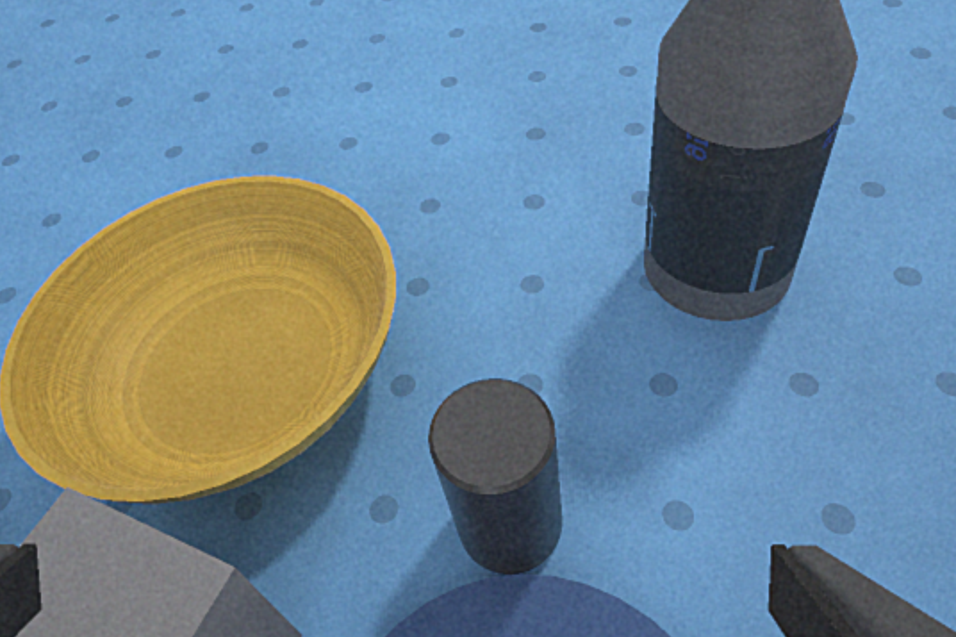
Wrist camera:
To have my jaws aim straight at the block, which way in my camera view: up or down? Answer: down
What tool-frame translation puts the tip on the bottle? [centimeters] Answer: right: 7.9cm; up: 6.9cm; forward: 9.9cm
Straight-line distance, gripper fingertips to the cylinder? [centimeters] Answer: 7.2cm
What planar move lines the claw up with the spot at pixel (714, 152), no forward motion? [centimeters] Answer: right: 7.5cm; up: 5.7cm
